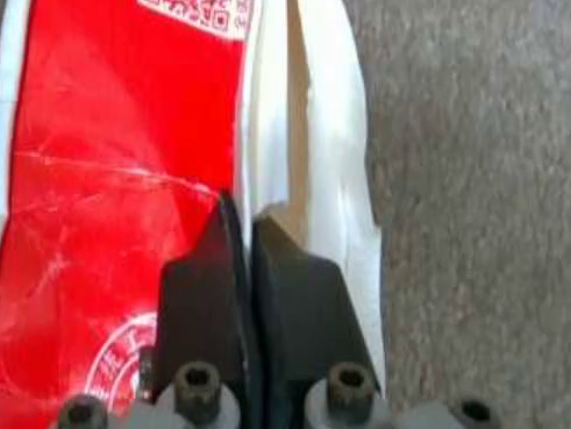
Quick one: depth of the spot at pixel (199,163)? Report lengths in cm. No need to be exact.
14
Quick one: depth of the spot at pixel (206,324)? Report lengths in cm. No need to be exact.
10
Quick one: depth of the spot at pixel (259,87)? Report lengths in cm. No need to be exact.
14
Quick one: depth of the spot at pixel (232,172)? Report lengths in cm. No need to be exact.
14
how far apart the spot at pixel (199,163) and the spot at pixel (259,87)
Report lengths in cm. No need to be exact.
2
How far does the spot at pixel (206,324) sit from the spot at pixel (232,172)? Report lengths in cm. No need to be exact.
4
